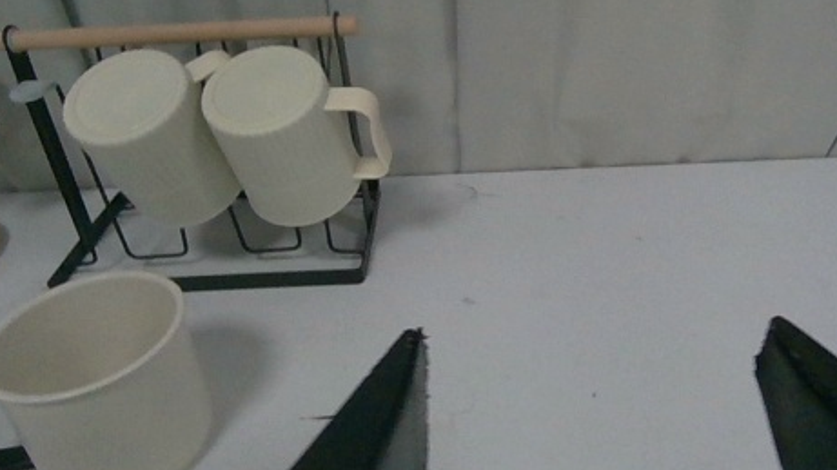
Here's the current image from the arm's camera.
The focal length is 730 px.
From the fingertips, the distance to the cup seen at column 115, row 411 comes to 32.0 centimetres.
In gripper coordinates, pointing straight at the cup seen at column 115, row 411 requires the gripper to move down.
